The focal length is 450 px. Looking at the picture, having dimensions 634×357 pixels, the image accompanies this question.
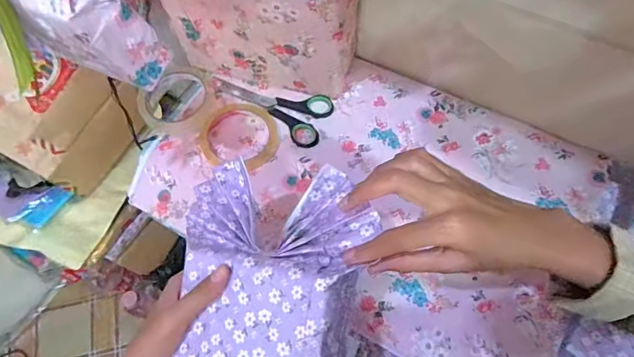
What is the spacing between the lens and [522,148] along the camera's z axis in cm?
54.2

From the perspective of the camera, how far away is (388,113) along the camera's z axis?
1.905 feet

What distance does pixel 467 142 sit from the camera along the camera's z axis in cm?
55.6

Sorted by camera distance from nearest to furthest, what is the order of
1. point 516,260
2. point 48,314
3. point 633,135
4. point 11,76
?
point 516,260
point 633,135
point 11,76
point 48,314

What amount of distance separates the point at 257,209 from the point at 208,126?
131mm

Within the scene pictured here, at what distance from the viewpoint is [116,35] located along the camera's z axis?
331 millimetres

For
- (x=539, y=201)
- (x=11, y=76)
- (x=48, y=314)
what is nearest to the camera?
(x=539, y=201)

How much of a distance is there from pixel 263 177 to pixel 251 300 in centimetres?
23.1

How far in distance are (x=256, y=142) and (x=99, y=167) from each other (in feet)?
1.873

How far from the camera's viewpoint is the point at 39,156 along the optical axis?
895mm

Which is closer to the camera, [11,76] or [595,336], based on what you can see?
[595,336]

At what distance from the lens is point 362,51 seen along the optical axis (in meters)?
0.602

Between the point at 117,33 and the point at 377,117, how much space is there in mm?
337

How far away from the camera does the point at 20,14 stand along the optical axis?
0.308 meters

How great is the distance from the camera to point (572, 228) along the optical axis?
0.337 m

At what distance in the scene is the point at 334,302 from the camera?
1.069 ft

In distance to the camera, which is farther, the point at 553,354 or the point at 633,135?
the point at 633,135

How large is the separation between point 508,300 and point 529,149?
18.2 cm

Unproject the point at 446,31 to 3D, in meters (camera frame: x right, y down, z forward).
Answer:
(0.148, -0.169, 0.519)

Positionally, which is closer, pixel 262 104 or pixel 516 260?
pixel 516 260

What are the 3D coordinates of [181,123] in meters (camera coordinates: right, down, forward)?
(-0.172, -0.070, 0.576)

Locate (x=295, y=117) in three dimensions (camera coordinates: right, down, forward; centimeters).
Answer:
(-2.7, -7.8, 57.9)

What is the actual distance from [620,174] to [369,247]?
35.7 cm
